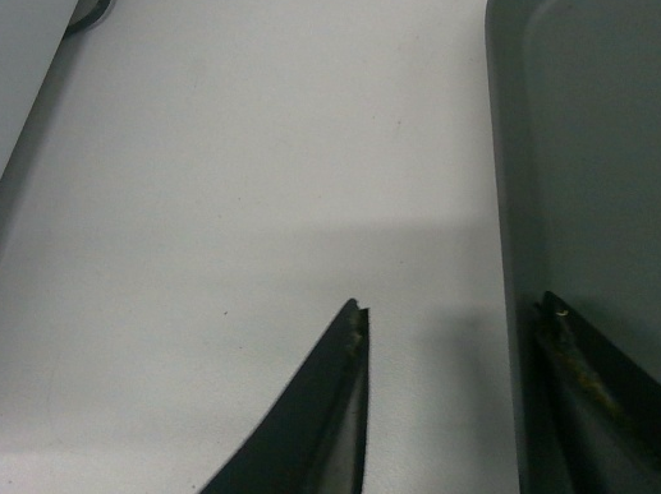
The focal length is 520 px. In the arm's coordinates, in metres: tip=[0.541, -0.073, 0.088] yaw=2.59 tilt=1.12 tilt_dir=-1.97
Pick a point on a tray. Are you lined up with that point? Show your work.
Tray: at (642, 24)
Spot straight below the gripper: (470, 344)
Gap right in the picture ~ 0.055 m
Gap up in the picture ~ 0.074 m
Picture right, in the arm's axes = (cos(yaw), sin(yaw)) = (cos(2.59), sin(2.59)) = (-0.852, 0.524)
Picture up, in the arm's axes = (-sin(yaw), cos(yaw)) = (-0.524, -0.852)
Move = gap right * picture right + gap up * picture up = 0.055 * (-0.852, 0.524) + 0.074 * (-0.524, -0.852) = (-0.086, -0.034) m
Goal = tip + move = (0.541, -0.073) + (-0.086, -0.034) = (0.455, -0.107) m
Distance to move = sqrt((-0.086)**2 + (-0.034)**2) = 0.092 m
Lined up (within 0.02 m)? 0.092 >= 0.02, so no
